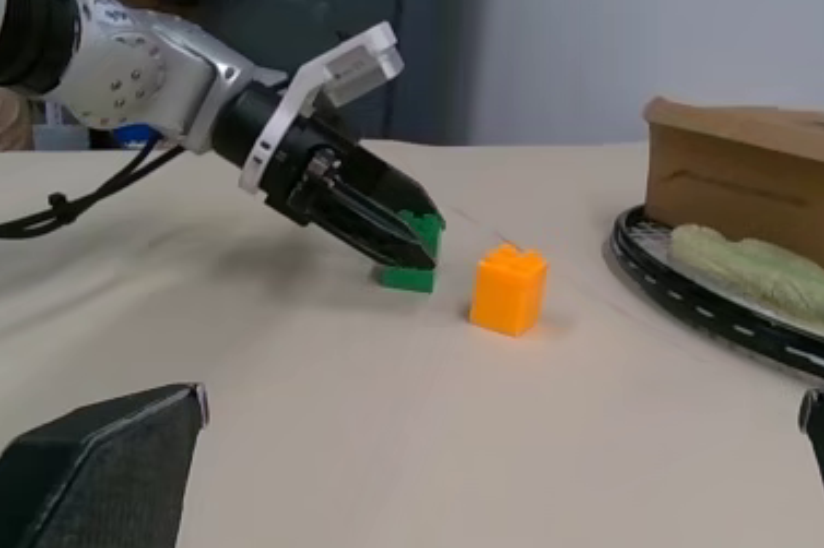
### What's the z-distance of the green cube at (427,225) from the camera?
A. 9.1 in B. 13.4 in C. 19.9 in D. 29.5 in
C.

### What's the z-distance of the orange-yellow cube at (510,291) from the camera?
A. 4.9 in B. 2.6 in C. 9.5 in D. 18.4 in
D.

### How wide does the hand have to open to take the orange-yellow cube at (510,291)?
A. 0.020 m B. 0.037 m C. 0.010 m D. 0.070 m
B.

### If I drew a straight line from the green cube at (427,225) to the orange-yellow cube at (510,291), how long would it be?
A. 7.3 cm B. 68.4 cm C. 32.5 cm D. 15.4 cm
A.

